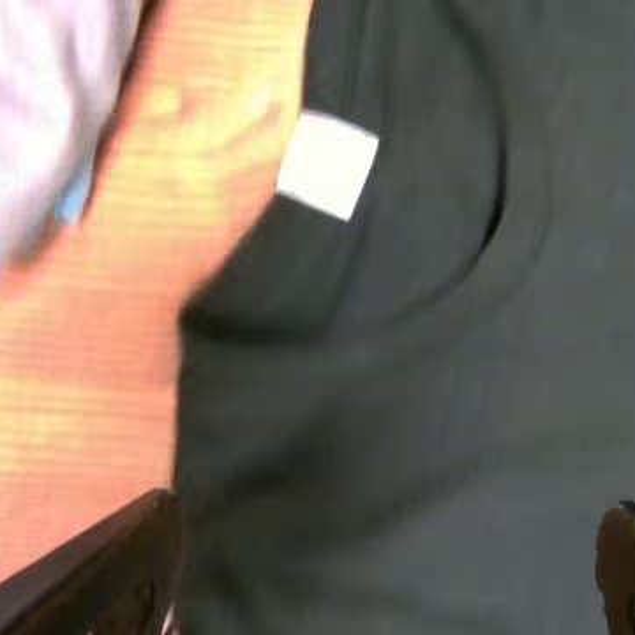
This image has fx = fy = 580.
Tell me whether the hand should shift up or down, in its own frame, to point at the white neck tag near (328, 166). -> up
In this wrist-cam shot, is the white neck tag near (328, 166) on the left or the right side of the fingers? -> left
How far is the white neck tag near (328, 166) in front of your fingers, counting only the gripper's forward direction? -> 16.5 centimetres
